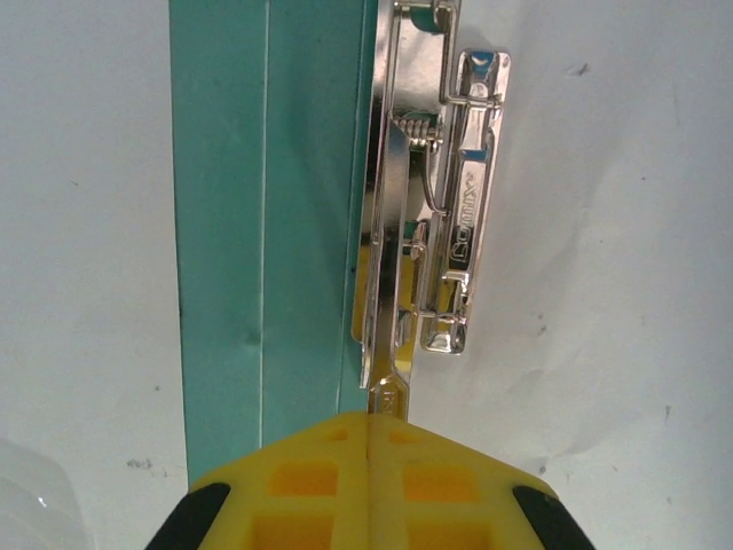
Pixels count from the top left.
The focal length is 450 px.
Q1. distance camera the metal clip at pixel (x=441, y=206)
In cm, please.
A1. It's 10cm away.

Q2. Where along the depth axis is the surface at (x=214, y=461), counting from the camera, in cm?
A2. Depth: 12cm.

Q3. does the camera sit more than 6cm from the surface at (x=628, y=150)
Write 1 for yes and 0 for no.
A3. 1

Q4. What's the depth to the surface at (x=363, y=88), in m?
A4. Roughly 0.09m.

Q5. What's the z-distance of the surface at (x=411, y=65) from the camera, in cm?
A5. About 9cm.

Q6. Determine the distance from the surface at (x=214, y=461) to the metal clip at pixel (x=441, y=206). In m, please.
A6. That's roughly 0.09m.

